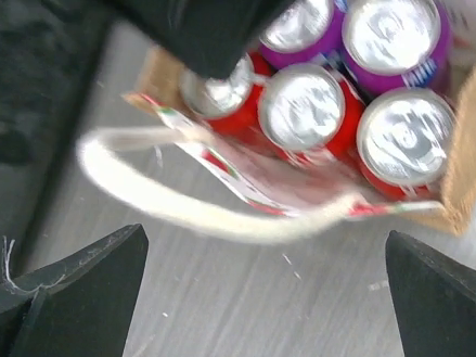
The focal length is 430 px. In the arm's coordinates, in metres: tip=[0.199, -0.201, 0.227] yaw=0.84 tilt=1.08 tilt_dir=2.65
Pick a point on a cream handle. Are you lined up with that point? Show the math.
Cream handle: at (174, 203)
Spot straight below the gripper: (372, 247)
Gap right in the image ≈ -0.019 m
Gap up in the image ≈ 0.010 m
Image right, in the arm's axes = (cos(yaw), sin(yaw)) = (cos(0.84), sin(0.84)) = (0.667, 0.745)
Image up, in the arm's axes = (-sin(yaw), cos(yaw)) = (-0.745, 0.667)
Move = gap right × image right + gap up × image up = -0.019 × (0.667, 0.745) + 0.010 × (-0.745, 0.667) = (-0.020, -0.007) m
Goal = tip + move = (0.199, -0.201) + (-0.020, -0.007) = (0.179, -0.208) m
Length of the move = √((-0.020)² + (-0.007)²) = 0.021 m
Lined up (within 0.02 m)? 0.021 ≥ 0.02, so no
